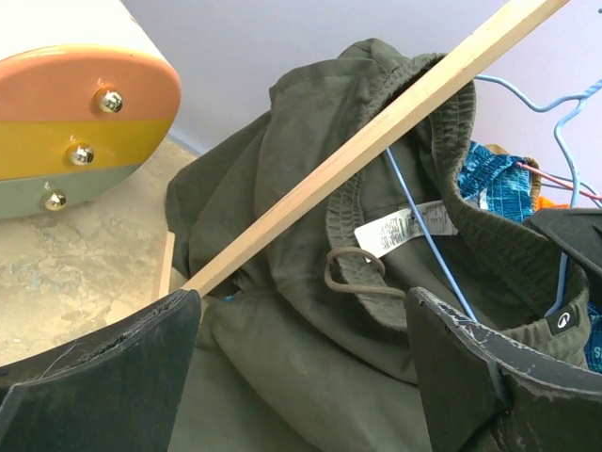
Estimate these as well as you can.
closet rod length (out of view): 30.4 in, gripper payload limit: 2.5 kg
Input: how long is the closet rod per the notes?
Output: 30.4 in
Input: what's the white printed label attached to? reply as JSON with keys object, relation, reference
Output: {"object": "white printed label", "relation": "on", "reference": "inside of the dark green garment"}
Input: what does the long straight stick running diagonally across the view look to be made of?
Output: light-coloured wood
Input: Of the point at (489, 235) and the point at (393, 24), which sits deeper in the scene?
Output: The point at (393, 24).
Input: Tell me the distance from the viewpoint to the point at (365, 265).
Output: 0.340 metres.
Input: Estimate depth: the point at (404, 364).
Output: 0.328 metres.
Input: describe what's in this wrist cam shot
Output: Two dark gripper fingers are in front of a dark green garment with an elastic waistband, with a wooden stick across it, blue wires, some blue patterned fabric and a striped panel with shiny round-headed screws.
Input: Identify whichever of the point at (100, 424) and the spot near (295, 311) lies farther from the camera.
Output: The spot near (295, 311).
